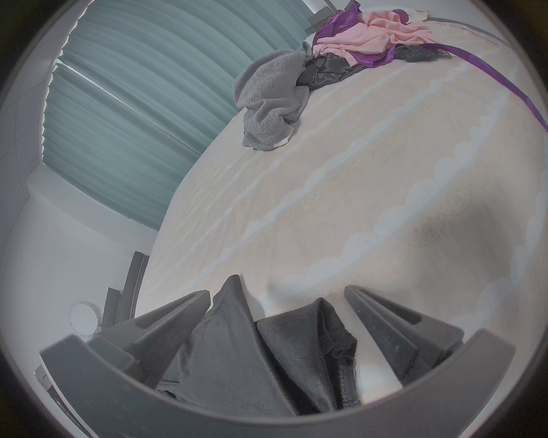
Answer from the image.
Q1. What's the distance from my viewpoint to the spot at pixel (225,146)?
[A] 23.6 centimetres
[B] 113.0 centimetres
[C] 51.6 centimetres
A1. [C] 51.6 centimetres

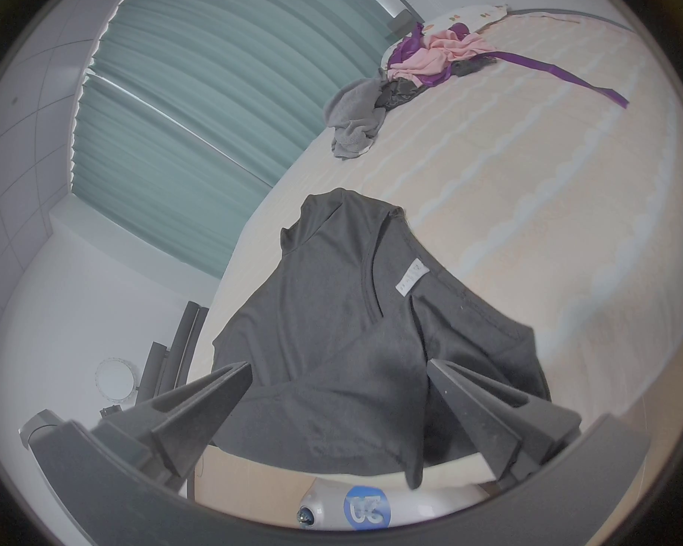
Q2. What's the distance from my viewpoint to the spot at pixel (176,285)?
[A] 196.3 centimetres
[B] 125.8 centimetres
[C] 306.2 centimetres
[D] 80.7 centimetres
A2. [A] 196.3 centimetres

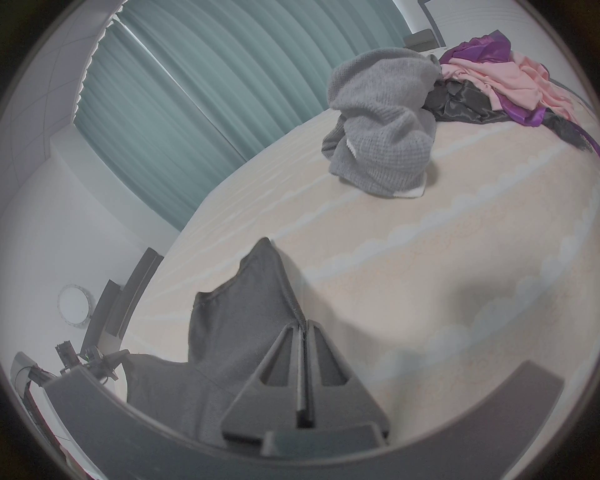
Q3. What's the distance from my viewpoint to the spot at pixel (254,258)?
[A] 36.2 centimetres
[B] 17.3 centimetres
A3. [B] 17.3 centimetres

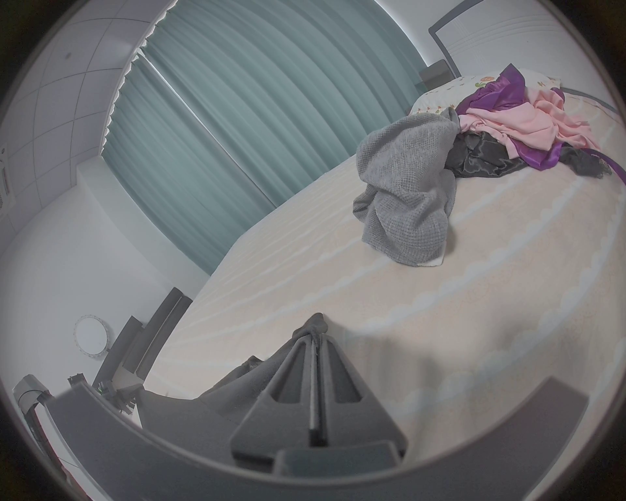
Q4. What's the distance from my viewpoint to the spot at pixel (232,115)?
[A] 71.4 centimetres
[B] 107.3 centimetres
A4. [B] 107.3 centimetres

